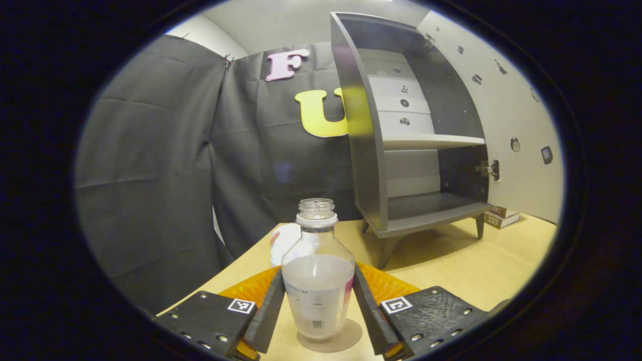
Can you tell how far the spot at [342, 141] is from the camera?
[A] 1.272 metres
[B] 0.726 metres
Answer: [B]
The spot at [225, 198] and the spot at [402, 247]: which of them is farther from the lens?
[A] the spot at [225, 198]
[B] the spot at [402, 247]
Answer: [A]
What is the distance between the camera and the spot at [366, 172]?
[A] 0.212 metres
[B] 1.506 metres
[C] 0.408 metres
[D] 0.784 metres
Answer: [C]
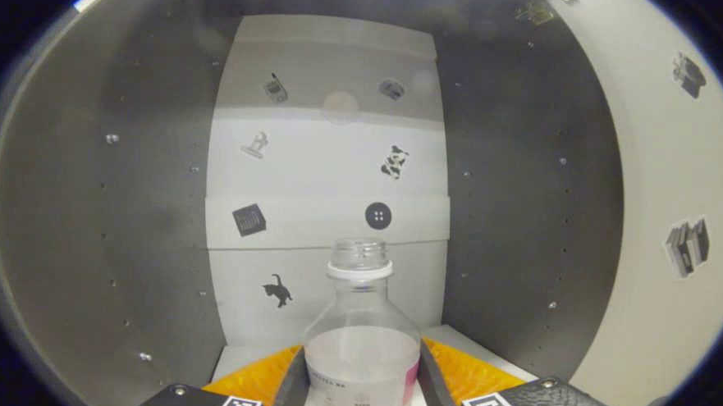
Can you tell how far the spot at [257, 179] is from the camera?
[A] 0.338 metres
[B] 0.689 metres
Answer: [A]
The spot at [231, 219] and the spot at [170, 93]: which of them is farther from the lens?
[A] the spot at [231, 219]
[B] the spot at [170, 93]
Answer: [A]
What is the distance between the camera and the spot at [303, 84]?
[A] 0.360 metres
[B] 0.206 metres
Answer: [A]
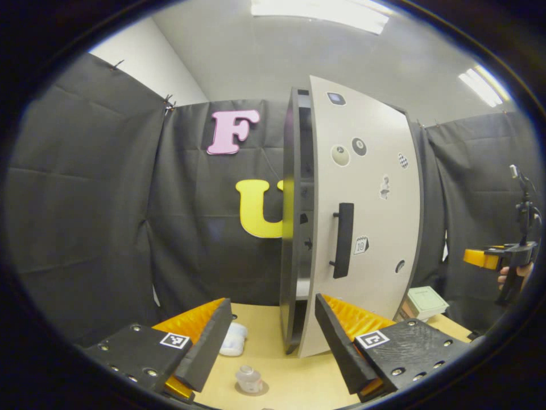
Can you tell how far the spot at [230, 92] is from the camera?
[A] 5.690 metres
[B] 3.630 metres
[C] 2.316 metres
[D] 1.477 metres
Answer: [C]
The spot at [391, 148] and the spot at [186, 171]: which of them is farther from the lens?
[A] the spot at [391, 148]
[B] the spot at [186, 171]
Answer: [B]
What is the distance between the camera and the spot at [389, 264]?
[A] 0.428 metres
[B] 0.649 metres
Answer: [A]
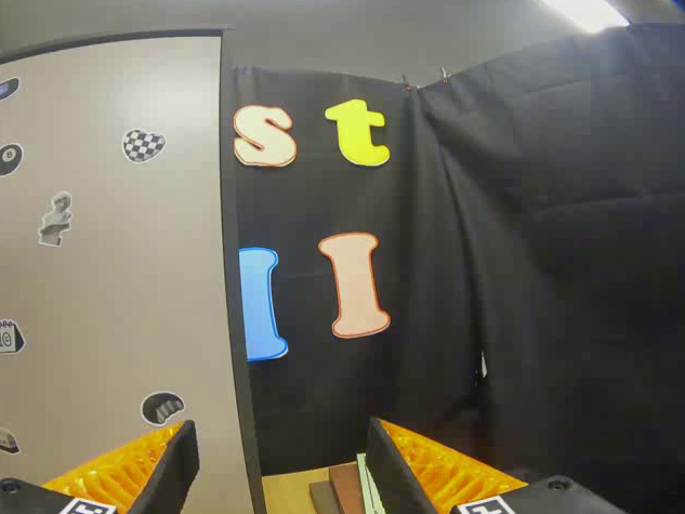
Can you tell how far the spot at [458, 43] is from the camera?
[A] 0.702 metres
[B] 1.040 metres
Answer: [B]
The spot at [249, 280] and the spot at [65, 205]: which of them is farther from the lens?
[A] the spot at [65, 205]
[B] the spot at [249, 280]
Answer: [B]
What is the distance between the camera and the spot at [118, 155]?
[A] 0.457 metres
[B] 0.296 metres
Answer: [B]
